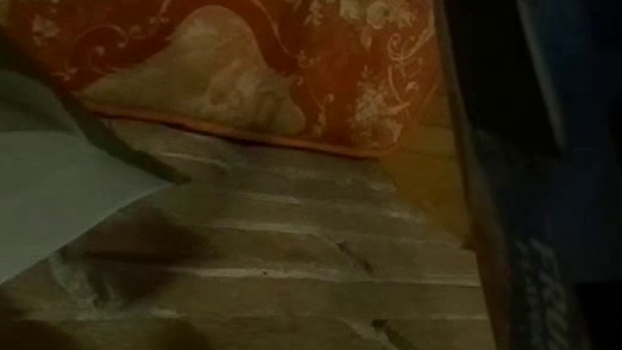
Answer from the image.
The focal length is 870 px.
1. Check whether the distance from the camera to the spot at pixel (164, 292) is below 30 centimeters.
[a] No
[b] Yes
a
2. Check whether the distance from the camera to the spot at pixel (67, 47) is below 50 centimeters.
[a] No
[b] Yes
a
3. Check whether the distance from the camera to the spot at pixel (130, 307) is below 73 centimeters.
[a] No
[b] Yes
b
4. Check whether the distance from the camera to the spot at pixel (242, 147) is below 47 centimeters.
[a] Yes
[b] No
b
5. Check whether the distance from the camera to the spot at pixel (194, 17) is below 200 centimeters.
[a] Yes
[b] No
a
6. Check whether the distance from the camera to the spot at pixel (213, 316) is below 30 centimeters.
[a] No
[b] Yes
a
